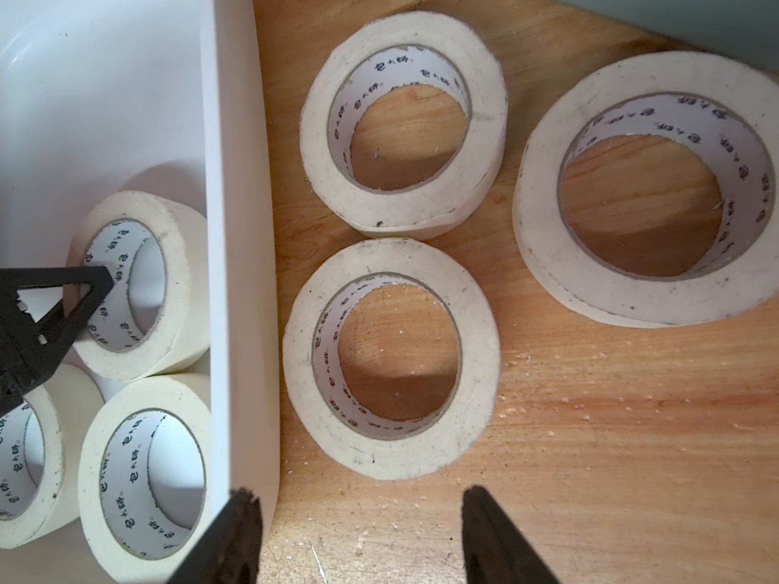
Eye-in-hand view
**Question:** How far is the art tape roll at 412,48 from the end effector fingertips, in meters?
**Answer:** 0.219 m.

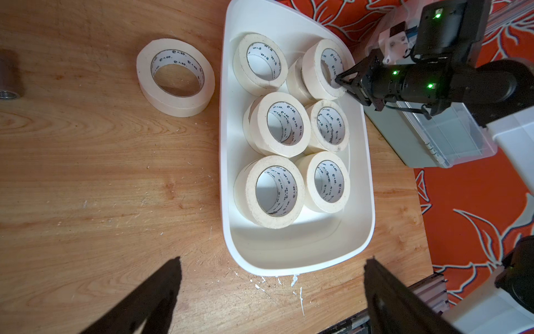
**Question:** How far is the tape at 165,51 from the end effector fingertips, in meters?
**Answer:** 0.352 m.

